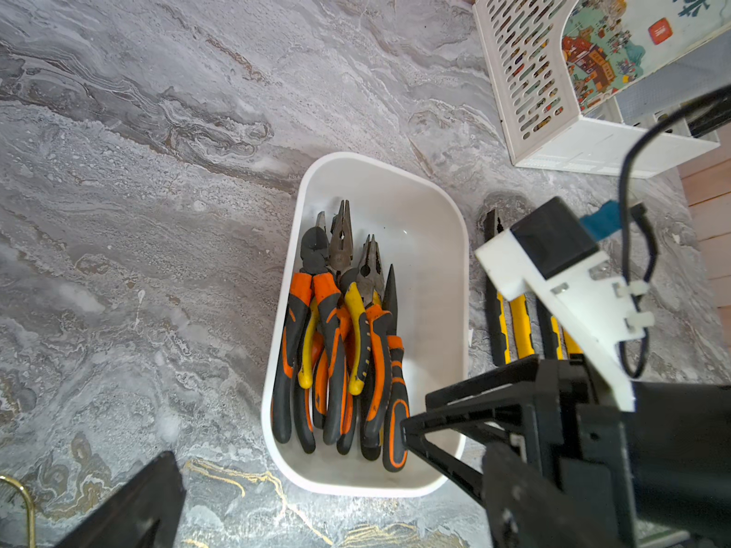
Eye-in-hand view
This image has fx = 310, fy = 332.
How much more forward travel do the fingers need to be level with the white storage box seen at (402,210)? 243 millimetres or so.
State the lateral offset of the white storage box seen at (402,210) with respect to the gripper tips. Should be 70 millimetres right.
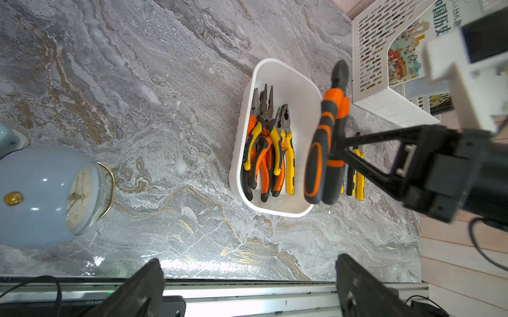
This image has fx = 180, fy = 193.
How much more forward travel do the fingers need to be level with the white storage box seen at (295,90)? 328 millimetres or so.
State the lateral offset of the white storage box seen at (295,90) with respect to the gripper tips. Should be 95 millimetres right.
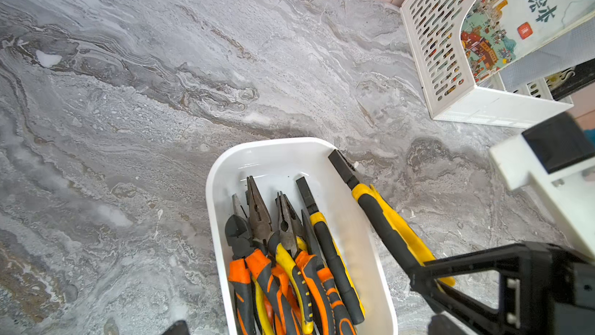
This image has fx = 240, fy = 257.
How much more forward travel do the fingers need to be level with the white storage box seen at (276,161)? 213 millimetres or so.
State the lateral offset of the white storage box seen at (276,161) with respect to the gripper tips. Should be 40 millimetres left.
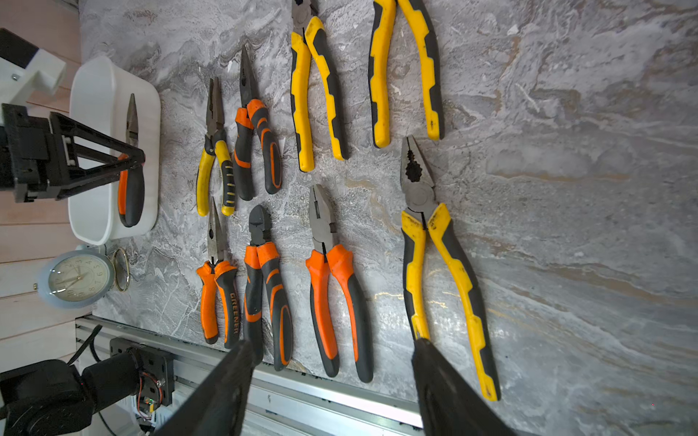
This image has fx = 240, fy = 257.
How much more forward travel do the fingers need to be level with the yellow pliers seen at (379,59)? 163 millimetres or so.
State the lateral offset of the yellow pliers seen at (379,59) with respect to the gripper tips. Should be 32 millimetres right.
